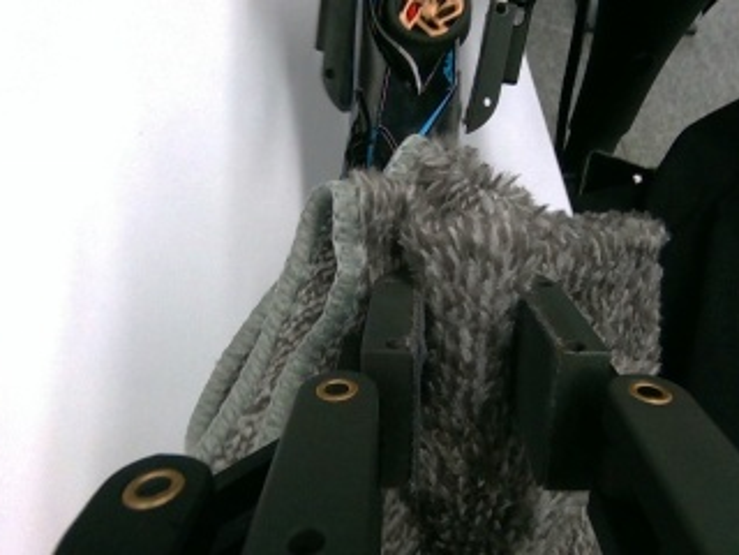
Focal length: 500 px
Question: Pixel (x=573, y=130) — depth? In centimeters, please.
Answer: It's 44.8 cm away.

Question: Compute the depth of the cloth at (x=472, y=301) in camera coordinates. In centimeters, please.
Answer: The depth is 9.1 cm.

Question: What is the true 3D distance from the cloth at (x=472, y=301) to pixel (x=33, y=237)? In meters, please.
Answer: It's about 0.174 m.

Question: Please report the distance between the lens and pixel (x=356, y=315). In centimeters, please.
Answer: It's roughly 10.3 cm from the lens.

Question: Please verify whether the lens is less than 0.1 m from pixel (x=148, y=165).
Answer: no

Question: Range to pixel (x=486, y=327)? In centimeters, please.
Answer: It's roughly 9.1 cm from the lens.

